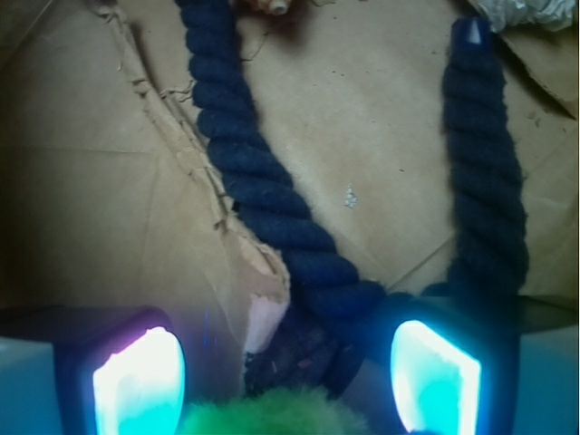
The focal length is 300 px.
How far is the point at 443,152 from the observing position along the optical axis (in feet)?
0.305

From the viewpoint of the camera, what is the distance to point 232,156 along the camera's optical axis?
8.6cm

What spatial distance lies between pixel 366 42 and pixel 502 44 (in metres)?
0.048

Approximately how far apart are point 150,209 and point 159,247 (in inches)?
0.50

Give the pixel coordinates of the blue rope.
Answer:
(272, 195)

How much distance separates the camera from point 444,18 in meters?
0.096

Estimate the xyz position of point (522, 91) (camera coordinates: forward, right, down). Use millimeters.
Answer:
(93, 84, -44)

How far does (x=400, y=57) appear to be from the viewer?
0.097 meters

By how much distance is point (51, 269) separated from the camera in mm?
95

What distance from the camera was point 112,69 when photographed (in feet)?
0.329

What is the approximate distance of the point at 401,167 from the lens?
0.310 ft

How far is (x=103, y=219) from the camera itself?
0.095m

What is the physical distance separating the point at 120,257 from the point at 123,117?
1.85 inches

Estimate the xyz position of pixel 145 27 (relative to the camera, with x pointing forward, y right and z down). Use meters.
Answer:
(0.102, -0.047, -0.070)
